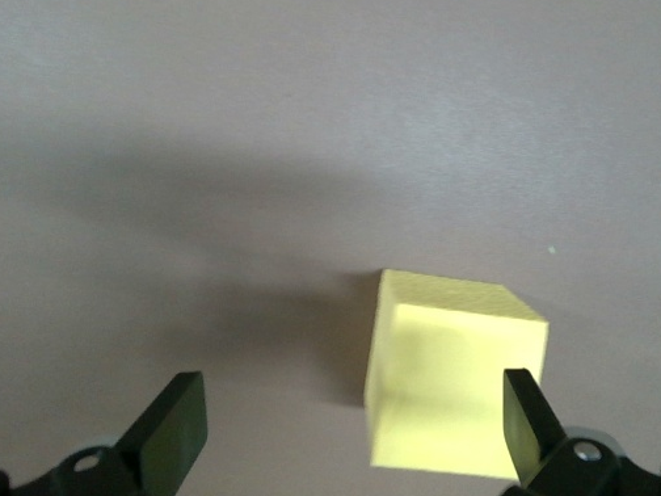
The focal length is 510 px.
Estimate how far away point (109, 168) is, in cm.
22.8
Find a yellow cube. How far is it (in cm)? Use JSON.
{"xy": [447, 335], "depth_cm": 19.1}
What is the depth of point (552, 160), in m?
0.25
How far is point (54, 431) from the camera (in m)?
0.23
